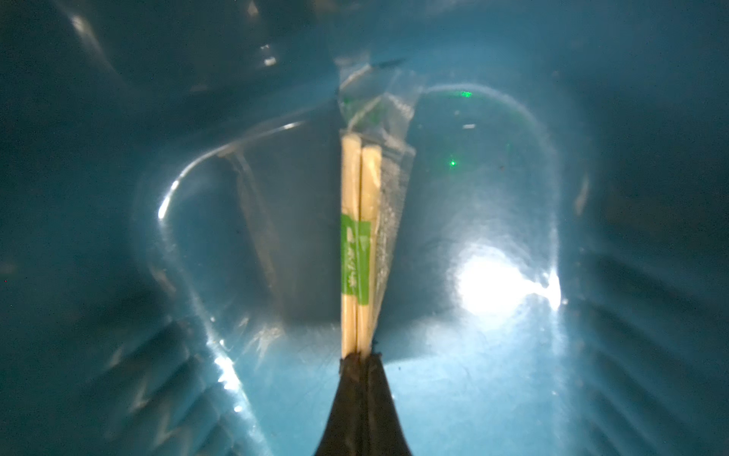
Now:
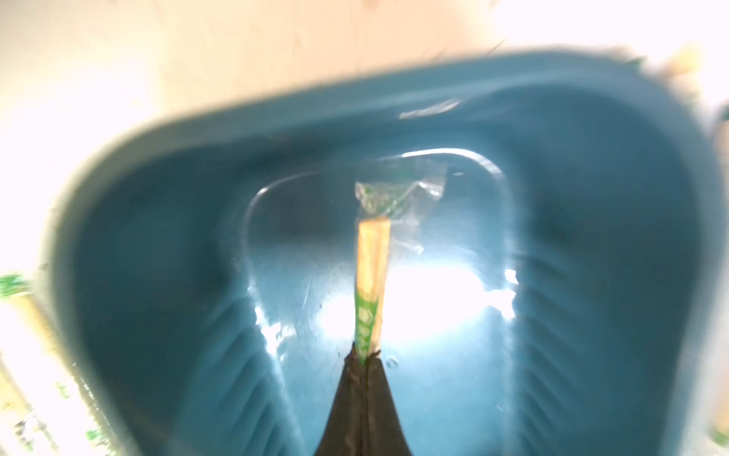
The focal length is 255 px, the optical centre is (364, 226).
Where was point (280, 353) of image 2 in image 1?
[245, 385]
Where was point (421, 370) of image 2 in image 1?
[431, 409]
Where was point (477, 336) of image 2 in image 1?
[511, 367]
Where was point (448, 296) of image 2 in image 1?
[465, 313]
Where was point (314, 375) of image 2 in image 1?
[292, 409]
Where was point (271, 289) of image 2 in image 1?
[221, 305]
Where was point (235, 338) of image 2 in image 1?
[174, 372]
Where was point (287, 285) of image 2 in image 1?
[240, 301]
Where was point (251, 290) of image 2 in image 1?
[193, 309]
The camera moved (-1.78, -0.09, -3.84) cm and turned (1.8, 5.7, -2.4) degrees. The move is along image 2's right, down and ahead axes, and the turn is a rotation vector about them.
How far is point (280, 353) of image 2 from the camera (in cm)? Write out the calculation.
In image 1: (245, 385)
Lens distortion: small, but non-square pixels can throw off triangulation
Depth: about 13.9 cm
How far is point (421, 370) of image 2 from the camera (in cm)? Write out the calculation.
In image 1: (431, 409)
Lens distortion: small, but non-square pixels can throw off triangulation
Depth: about 14.3 cm
